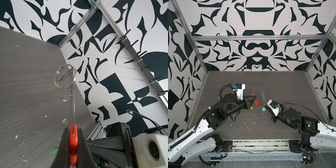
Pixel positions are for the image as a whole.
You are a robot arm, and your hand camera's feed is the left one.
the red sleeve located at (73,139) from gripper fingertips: 1.8 centimetres
